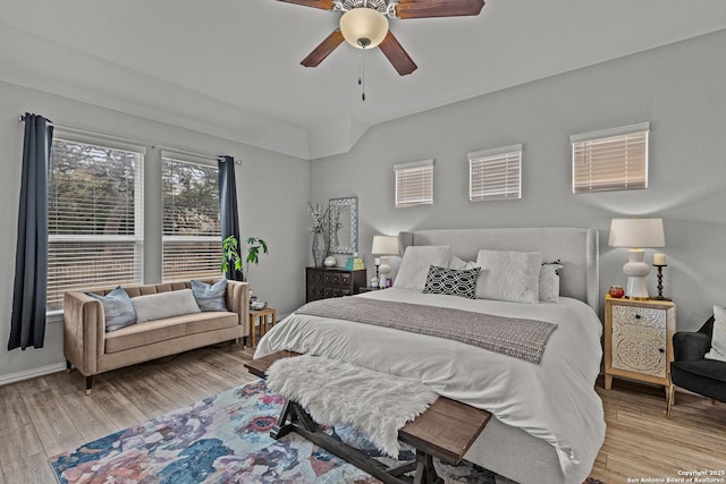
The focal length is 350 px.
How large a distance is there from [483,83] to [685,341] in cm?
296

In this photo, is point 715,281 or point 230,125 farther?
point 230,125

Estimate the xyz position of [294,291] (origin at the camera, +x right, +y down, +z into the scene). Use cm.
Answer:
(-111, 81, 566)

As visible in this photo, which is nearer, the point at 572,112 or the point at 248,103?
the point at 572,112

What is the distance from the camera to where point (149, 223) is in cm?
401

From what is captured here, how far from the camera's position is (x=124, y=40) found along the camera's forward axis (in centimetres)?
294

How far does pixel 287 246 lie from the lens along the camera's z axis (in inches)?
218

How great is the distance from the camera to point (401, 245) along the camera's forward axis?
453cm

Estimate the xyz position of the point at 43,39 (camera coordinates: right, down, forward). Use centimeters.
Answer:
(-270, -171, 294)

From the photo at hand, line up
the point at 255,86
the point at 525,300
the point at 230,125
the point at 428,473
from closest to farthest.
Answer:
1. the point at 428,473
2. the point at 525,300
3. the point at 255,86
4. the point at 230,125

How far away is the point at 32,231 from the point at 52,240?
0.25 meters

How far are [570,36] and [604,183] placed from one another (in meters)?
1.35

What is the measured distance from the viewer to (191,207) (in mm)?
4422

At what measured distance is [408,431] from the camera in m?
1.56

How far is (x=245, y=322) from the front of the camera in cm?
414

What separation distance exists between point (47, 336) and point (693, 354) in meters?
5.48

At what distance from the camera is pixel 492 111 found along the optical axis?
157 inches

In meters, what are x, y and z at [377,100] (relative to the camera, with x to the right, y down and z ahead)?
(0.17, -1.74, 4.27)

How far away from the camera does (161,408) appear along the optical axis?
2.68 metres

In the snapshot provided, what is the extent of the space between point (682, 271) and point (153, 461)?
13.7 feet

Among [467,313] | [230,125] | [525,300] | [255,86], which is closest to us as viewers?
[467,313]

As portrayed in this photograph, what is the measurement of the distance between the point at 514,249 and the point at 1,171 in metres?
4.89

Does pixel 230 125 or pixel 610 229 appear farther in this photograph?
pixel 230 125
